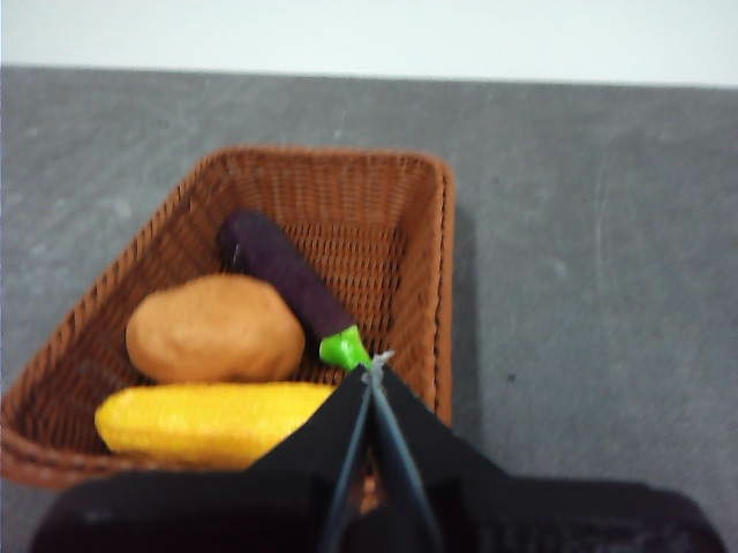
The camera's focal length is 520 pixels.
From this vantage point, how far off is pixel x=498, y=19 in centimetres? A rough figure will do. 66
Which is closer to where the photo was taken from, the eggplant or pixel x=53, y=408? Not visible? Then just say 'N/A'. pixel x=53, y=408
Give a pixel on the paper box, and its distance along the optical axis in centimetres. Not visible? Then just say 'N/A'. N/A
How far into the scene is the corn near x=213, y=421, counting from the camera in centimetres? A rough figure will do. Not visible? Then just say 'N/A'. 24
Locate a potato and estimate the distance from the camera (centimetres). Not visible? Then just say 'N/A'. x=213, y=330, 26 centimetres
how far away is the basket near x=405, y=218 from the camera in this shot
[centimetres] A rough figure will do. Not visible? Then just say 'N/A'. 41
